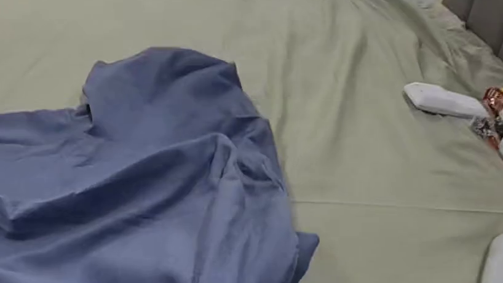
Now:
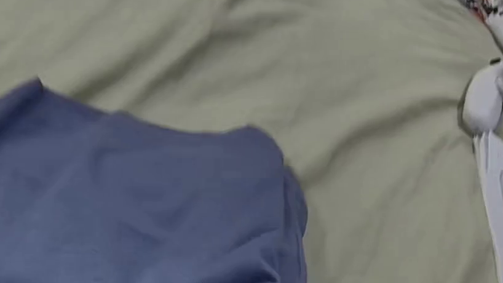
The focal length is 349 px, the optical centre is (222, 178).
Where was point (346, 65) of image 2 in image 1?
[360, 275]
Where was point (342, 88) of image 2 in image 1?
out of view
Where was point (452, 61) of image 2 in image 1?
[469, 230]
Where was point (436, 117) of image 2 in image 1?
out of view
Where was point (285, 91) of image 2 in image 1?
out of view
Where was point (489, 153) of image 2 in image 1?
out of view
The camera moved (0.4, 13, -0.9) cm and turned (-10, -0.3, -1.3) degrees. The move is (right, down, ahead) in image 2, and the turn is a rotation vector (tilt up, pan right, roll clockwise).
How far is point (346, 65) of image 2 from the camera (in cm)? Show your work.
Match in image 1: (360, 275)
Lens distortion: too large to triangulate
Depth ~ 27.6 cm
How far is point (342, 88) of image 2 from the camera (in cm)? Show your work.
Match in image 1: out of view, so can't triangulate
Depth ~ 26.0 cm
